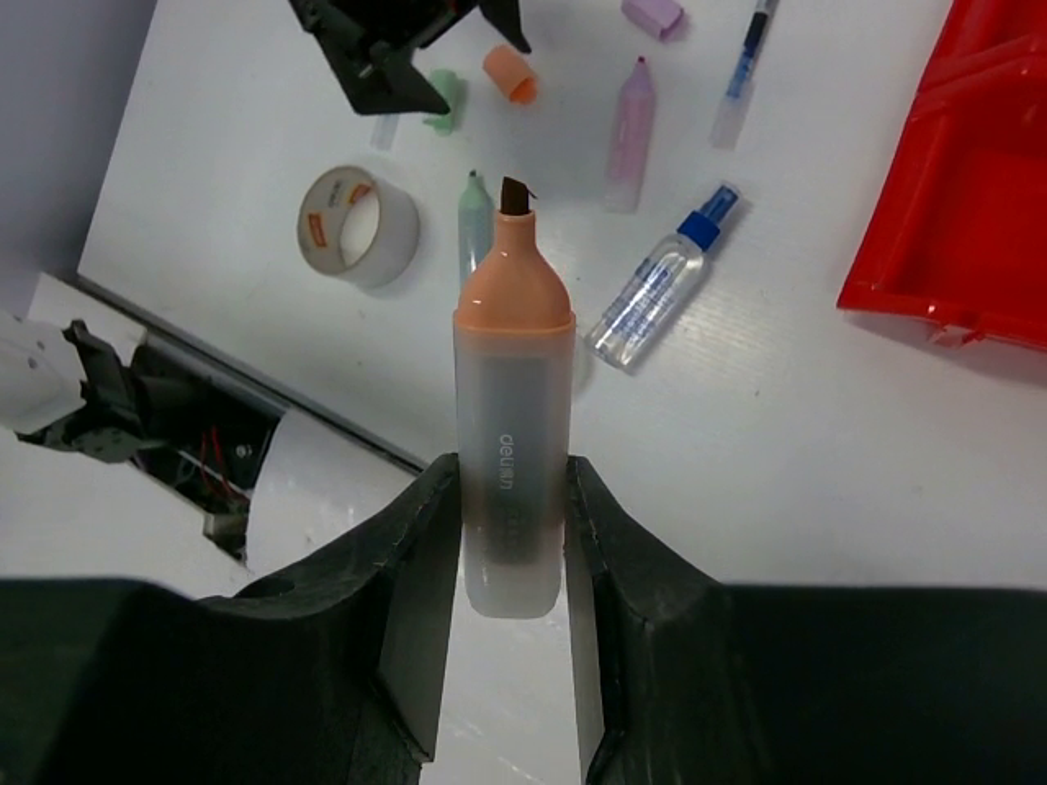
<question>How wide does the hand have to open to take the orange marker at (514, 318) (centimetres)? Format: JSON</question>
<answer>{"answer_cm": 2.3}</answer>
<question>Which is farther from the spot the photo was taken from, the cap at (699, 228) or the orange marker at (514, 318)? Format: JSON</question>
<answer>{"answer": "cap"}</answer>
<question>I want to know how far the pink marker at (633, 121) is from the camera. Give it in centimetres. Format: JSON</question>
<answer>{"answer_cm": 42.5}</answer>
